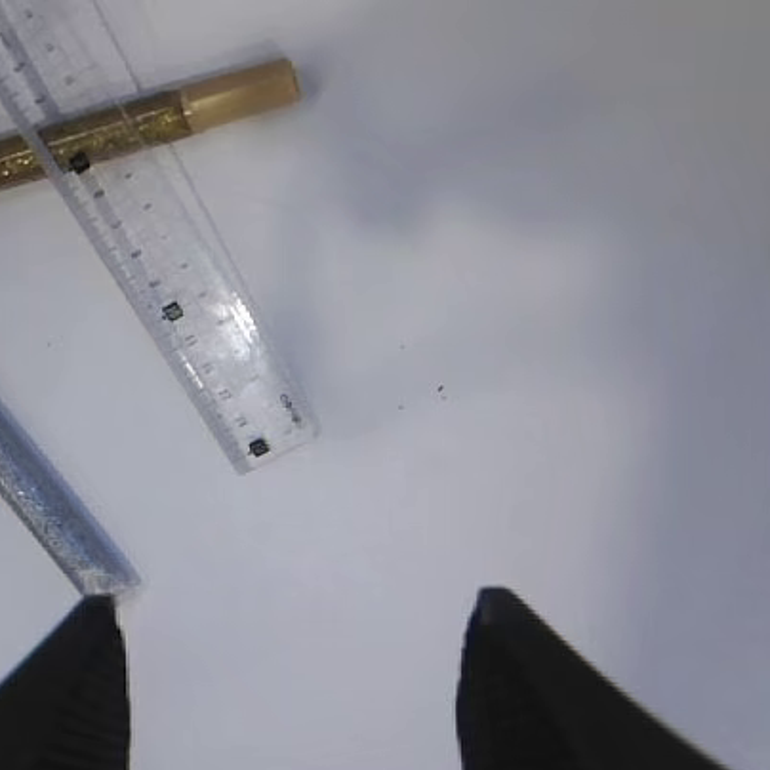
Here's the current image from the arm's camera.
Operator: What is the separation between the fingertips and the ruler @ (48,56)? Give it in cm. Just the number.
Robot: 21.4
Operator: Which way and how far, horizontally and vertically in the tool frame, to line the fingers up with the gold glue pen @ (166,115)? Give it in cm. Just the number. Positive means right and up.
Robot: -3.1, 4.2
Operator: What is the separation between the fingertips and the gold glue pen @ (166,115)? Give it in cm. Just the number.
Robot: 18.9
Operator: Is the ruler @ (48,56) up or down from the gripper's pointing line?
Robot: up
